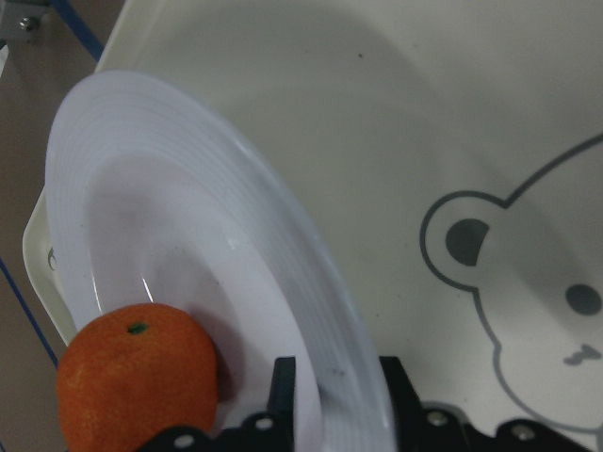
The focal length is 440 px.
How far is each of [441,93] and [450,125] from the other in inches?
0.44

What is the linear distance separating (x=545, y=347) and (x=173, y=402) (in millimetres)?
150

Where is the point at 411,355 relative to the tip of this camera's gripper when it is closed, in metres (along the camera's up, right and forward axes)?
(0.005, 0.032, 0.017)

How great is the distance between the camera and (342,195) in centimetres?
17.8

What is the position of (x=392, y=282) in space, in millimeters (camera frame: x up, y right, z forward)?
(-22, 35, 175)

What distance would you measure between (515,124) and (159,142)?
0.12 metres

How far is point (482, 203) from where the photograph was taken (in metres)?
0.15

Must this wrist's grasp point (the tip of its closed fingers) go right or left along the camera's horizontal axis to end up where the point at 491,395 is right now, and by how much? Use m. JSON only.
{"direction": "right", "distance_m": 0.058}

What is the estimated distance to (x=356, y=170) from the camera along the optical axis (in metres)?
0.17

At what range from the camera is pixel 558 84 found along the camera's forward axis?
129mm

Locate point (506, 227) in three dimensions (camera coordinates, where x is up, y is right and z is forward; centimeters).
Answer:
(0.0, 6.8, 14.7)

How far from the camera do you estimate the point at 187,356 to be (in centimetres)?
20.2

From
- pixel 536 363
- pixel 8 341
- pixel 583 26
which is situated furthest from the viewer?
pixel 8 341

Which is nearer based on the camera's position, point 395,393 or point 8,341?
point 395,393

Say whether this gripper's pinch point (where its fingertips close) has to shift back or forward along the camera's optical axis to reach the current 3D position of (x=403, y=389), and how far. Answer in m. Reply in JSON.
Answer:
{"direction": "back", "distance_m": 0.029}

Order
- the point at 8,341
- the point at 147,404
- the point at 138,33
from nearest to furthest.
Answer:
the point at 147,404 → the point at 138,33 → the point at 8,341

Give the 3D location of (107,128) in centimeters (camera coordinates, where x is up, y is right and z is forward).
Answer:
(3.9, -7.7, 17.3)

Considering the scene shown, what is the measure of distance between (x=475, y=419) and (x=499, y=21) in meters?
0.14

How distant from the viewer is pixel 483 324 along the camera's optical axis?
0.16m

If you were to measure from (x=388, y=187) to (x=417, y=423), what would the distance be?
0.09 meters

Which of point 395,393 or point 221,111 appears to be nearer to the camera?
point 395,393

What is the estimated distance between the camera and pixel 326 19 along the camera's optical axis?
16.4cm

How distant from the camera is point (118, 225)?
0.727ft

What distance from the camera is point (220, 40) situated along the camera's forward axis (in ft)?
0.63

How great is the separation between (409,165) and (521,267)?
5.2cm

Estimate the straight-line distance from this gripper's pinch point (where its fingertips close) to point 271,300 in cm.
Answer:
4.8
